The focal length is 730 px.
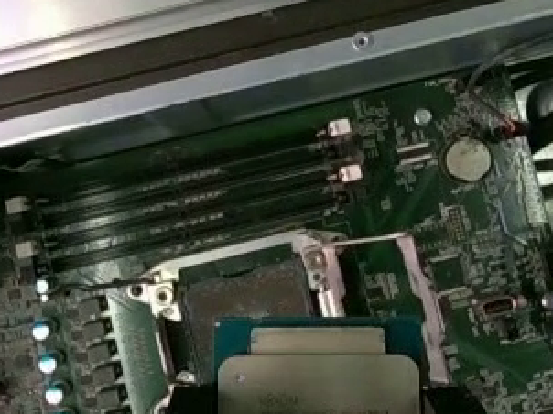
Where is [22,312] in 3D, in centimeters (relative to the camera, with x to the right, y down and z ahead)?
(-11.6, 4.8, 33.8)

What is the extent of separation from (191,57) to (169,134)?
145mm

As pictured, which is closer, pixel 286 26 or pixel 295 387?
pixel 295 387

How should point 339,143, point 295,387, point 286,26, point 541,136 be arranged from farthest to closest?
1. point 541,136
2. point 339,143
3. point 286,26
4. point 295,387

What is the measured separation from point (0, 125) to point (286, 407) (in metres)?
0.103

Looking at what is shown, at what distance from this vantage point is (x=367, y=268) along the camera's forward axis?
33.4cm

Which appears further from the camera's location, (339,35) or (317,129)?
(317,129)

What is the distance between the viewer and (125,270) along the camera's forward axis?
33.6 cm

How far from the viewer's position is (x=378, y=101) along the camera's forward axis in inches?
13.12

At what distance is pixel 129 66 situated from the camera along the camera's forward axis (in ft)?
0.613

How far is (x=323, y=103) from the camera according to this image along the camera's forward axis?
330 millimetres

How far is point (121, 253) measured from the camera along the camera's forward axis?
33.5 cm

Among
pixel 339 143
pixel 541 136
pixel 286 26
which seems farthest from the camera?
pixel 541 136

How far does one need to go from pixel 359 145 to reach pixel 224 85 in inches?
6.12

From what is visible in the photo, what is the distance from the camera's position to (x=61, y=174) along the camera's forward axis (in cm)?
33.6

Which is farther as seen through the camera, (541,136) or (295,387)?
(541,136)

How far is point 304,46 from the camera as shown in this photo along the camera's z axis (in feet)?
0.613

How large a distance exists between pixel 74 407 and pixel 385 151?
7.23 inches

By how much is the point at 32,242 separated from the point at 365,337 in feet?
0.681

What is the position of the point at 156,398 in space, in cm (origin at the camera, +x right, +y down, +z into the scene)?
(-5.4, 8.6, 33.7)

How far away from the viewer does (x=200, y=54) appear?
0.186 metres

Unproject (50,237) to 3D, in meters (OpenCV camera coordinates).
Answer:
(-0.103, 0.013, 0.333)

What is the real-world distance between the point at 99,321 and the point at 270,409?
0.199 m
